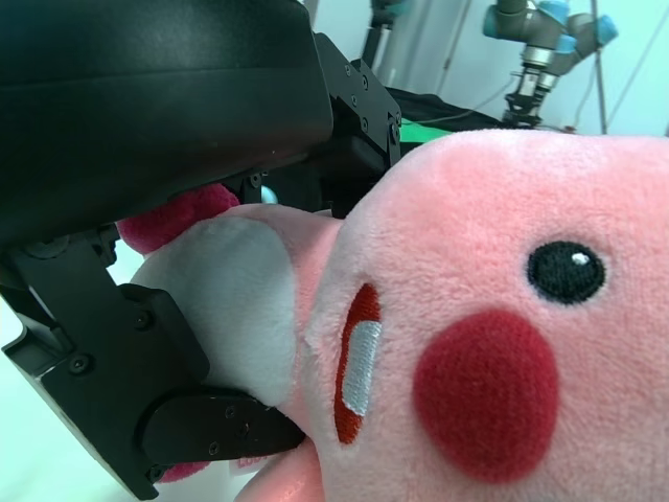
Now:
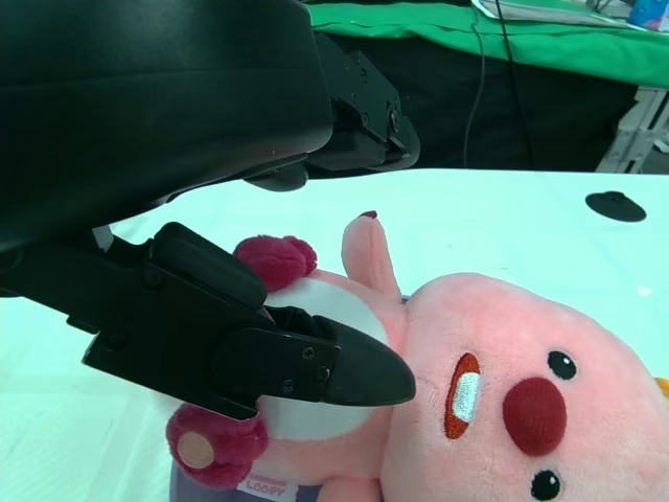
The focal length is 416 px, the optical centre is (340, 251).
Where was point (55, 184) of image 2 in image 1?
on the gripper
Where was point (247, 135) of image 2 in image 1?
on the gripper
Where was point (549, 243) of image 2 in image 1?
out of view
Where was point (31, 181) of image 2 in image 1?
on the gripper
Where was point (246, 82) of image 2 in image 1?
on the gripper
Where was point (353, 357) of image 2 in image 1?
on the gripper
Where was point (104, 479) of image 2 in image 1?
out of view
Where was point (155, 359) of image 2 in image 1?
on the gripper
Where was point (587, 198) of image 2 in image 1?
out of view
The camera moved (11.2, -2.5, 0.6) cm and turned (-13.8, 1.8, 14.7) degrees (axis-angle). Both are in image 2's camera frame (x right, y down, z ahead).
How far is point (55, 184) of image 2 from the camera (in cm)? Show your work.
Match in image 1: it moves with the camera, so can't triangulate
Estimated depth ≈ 5.5 cm
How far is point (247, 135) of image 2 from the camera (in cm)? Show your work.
Match in image 1: it moves with the camera, so can't triangulate
Estimated depth ≈ 6.8 cm
